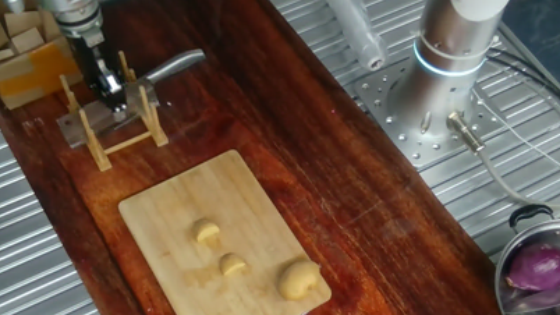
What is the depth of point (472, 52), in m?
1.04
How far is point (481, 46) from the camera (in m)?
1.03
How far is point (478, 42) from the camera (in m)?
1.02
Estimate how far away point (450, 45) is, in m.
1.02
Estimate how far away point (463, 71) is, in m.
1.08
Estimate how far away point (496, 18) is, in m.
0.99
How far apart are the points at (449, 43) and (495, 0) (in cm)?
10.4
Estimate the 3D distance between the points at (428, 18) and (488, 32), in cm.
9.6
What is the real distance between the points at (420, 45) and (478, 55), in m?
0.10
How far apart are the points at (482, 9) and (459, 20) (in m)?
0.04
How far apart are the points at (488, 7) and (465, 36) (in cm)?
6.2
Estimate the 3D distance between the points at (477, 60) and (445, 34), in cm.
9.0
